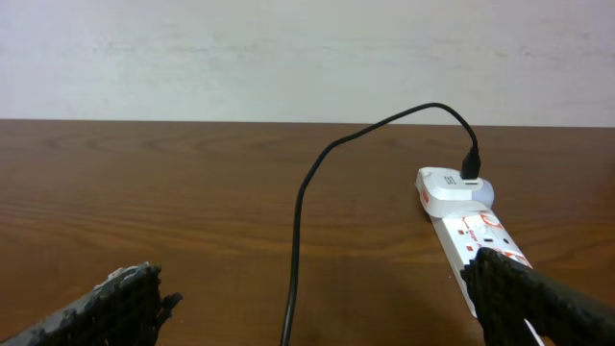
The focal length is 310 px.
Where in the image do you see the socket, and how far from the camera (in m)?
[468, 221], 0.324 m

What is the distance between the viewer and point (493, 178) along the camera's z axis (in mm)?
443

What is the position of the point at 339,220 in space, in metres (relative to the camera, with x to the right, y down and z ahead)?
(0.042, 0.058, 0.371)

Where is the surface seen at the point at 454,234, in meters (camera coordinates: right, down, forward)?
(0.149, 0.063, 0.310)

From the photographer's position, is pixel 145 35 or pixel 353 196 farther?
pixel 145 35

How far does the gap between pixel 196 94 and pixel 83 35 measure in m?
0.223

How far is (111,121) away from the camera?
25.70 inches

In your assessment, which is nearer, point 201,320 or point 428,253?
point 201,320

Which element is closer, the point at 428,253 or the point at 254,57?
the point at 428,253

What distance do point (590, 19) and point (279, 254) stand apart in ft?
2.010

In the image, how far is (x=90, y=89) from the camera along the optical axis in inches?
24.49

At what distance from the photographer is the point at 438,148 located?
0.521 m

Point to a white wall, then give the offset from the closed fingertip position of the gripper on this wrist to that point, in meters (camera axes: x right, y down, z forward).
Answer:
[289, 58], offset (-0.027, -0.242, 0.473)

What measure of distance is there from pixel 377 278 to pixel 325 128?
356mm

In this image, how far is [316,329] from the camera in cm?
25.6

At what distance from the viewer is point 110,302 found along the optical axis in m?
0.072

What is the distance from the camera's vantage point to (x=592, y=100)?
1.843ft

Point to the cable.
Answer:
(297, 222)

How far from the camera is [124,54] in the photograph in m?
0.581

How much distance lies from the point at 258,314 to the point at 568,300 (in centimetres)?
24.6
